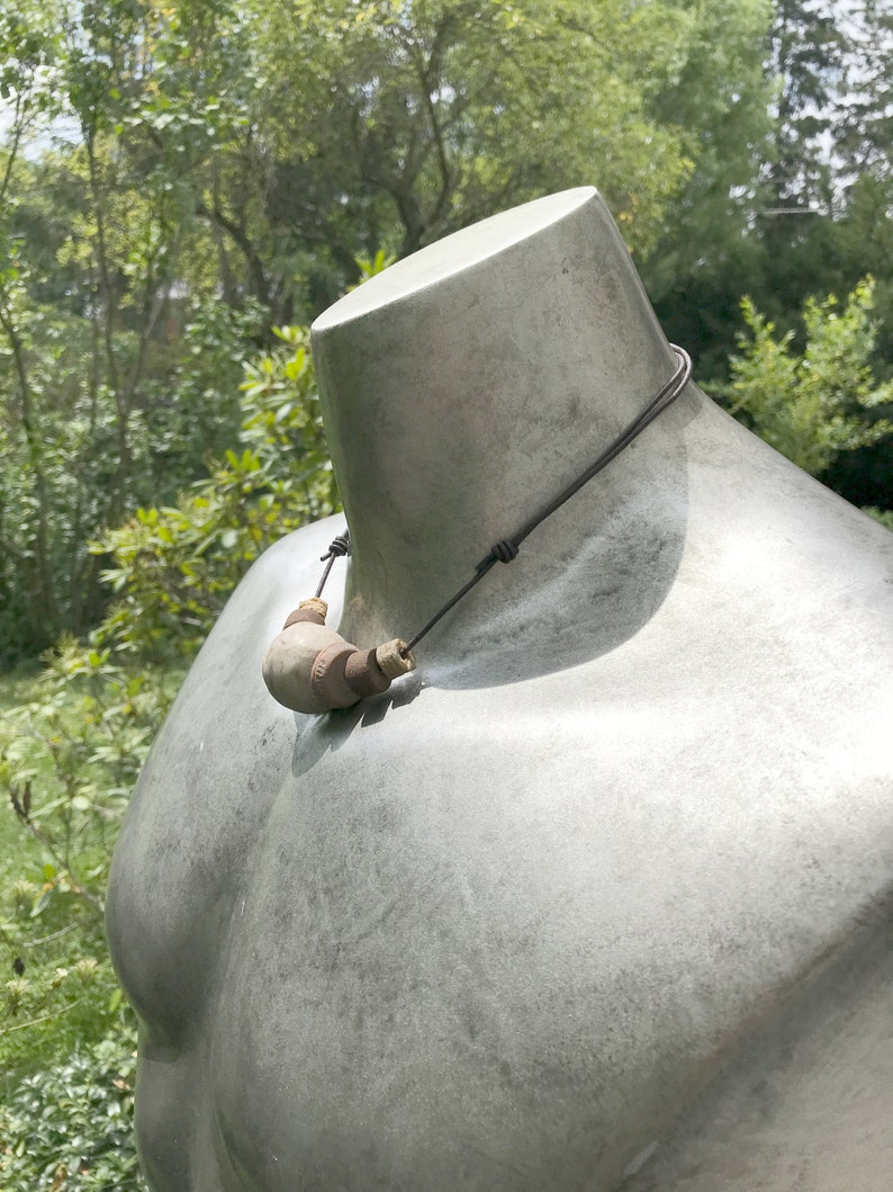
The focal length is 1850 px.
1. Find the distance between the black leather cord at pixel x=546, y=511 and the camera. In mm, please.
Approximately 594 mm
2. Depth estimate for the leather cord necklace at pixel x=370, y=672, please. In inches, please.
Approximately 23.6 in
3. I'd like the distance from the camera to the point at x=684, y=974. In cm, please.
Approximately 49.4 cm
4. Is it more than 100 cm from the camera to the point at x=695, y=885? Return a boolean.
False
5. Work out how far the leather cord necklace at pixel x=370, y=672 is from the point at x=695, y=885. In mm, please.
Approximately 145 mm
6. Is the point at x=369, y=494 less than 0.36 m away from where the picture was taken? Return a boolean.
False
